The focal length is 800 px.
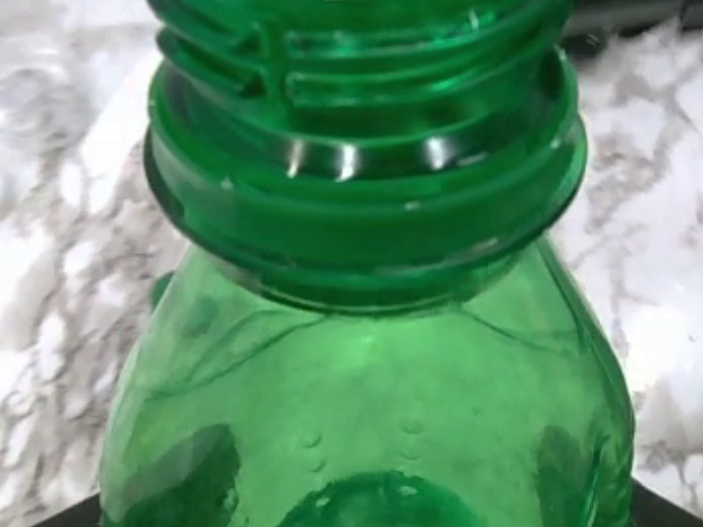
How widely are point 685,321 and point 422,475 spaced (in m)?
0.385

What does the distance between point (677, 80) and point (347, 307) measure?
0.471 metres

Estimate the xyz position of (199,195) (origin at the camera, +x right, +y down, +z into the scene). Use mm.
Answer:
(-12, -5, 67)

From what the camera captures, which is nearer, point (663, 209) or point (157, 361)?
point (157, 361)

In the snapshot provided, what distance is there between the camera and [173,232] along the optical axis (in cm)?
42.5

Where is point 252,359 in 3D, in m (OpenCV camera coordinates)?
(-0.009, 0.009, 0.072)

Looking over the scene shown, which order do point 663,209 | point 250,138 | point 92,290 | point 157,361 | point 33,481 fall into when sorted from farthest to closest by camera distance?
point 663,209 > point 92,290 > point 33,481 > point 157,361 > point 250,138

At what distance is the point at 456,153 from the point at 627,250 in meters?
0.395

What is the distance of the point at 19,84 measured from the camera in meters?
0.455

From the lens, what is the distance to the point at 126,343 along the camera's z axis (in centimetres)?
39.8

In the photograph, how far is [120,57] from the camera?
1.541 ft

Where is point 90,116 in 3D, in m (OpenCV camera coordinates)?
(-0.141, -0.079, 0.453)

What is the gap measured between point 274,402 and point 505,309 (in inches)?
0.91

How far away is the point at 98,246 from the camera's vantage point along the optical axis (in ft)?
1.380

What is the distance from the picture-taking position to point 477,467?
7.0 centimetres

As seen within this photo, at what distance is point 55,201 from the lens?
16.95 inches

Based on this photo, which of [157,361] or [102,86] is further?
[102,86]

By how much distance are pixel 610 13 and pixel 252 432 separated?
128 millimetres

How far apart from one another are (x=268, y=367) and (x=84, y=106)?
41.9 centimetres

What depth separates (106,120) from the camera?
0.452 metres

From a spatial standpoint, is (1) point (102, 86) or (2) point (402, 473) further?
(1) point (102, 86)

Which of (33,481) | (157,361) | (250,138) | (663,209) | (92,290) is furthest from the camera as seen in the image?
(663,209)

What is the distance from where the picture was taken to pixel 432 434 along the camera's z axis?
69 mm
